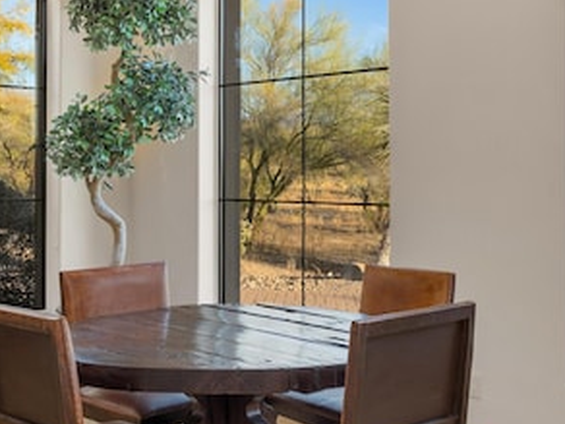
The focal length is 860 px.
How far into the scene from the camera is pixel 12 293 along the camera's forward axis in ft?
18.2

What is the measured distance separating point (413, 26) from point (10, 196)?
111 inches

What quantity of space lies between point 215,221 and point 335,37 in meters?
1.45

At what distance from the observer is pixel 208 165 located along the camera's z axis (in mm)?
5378

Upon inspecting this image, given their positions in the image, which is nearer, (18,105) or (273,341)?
(273,341)

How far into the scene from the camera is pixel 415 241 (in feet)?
13.7

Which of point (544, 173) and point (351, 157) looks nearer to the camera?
point (544, 173)

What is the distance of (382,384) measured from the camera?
214 centimetres

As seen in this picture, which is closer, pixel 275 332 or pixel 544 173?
pixel 275 332

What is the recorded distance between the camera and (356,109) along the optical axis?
4.62 m

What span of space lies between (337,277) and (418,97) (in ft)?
3.83

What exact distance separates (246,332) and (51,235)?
118 inches

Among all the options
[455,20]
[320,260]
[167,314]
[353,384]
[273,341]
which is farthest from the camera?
[320,260]

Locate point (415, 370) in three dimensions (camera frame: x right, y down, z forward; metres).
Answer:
(0.34, 0.41, 2.22)

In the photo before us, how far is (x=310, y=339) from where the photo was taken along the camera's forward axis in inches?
111

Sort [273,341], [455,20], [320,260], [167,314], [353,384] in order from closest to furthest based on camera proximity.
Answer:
[353,384], [273,341], [167,314], [455,20], [320,260]

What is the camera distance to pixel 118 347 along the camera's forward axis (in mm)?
2632

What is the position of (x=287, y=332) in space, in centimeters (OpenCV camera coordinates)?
(2, 41, 295)

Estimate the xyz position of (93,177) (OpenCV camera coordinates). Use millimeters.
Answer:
(-1069, -200, 4898)

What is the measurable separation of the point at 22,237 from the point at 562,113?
3.50 meters

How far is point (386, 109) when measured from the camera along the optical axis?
14.6 ft

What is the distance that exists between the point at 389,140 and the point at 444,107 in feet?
1.24

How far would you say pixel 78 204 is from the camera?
5.65m
